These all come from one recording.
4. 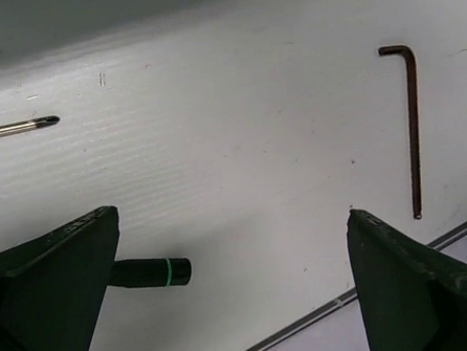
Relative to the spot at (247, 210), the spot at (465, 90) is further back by 79 millimetres.
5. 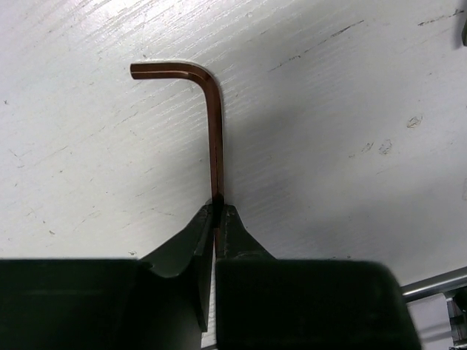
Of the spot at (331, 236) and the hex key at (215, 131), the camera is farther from the spot at (331, 236).
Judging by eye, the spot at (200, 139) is 127 millimetres from the camera.
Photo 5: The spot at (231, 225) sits 111 millimetres from the camera.
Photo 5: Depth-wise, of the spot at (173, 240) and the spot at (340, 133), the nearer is the spot at (173, 240).
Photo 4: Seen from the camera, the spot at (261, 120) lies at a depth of 271 millimetres.
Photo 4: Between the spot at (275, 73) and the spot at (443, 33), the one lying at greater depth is the spot at (443, 33).
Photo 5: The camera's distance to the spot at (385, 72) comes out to 114 millimetres.
